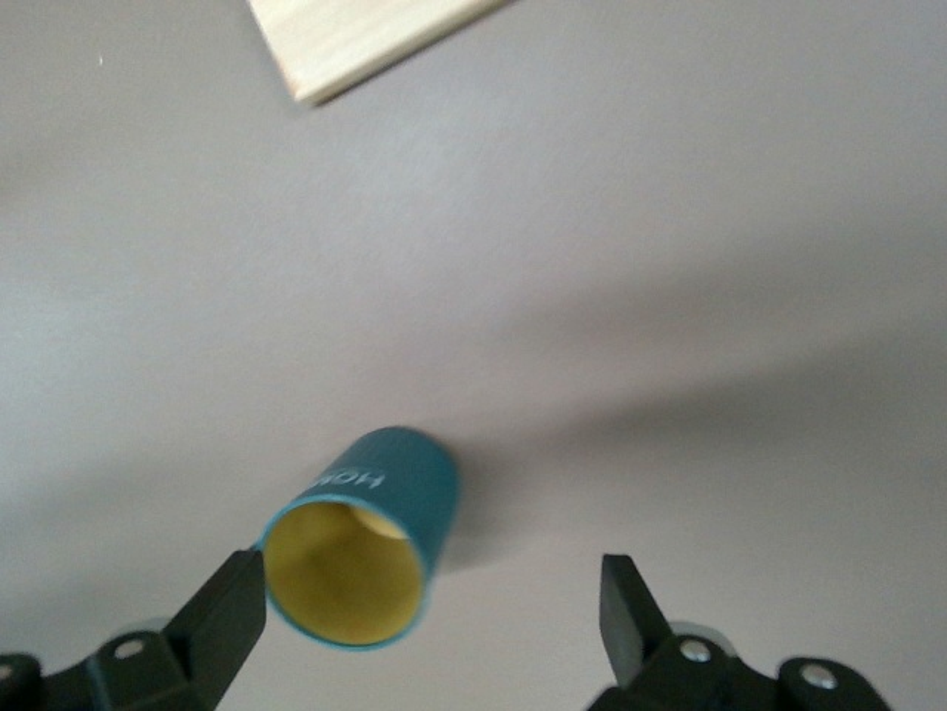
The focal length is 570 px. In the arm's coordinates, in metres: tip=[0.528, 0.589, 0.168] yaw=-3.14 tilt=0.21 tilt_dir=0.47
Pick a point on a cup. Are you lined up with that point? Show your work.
Cup: at (357, 529)
Spot straight below the gripper: (511, 400)
Error right in the image ≈ -0.088 m
Error up in the image ≈ -0.075 m
Image right, in the arm's axes = (cos(yaw), sin(yaw)) = (cos(-3.14), sin(-3.14)) = (-1.000, -0.002)
Image up, in the arm's axes = (-sin(yaw), cos(yaw)) = (0.002, -1.000)
Move = error right * image right + error up * image up = -0.088 * (-1.000, -0.002) + (-0.075) * (0.002, -1.000) = (0.088, 0.075) m
Target = tip + move = (0.528, 0.589) + (0.088, 0.075) = (0.616, 0.664) m
Length of the move = sqrt(0.088^2 + 0.075^2) = 0.116 m
Lined up (within 0.02 m)? 0.116 >= 0.02, so no
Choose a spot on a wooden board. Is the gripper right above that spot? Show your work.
Wooden board: at (330, 45)
Spot straight below the gripper: (511, 400)
Error right in the image ≈ -0.088 m
Error up in the image ≈ 0.186 m
Image right, in the arm's axes = (cos(yaw), sin(yaw)) = (cos(-3.14), sin(-3.14)) = (-1.000, -0.002)
Image up, in the arm's axes = (-sin(yaw), cos(yaw)) = (0.002, -1.000)
Move = error right * image right + error up * image up = -0.088 * (-1.000, -0.002) + 0.186 * (0.002, -1.000) = (0.088, -0.186) m
Target = tip + move = (0.528, 0.589) + (0.088, -0.186) = (0.616, 0.403) m
Length of the move = sqrt(0.088^2 + (-0.186)^2) = 0.206 m
Lined up (within 0.02 m)? 0.206 >= 0.02, so no
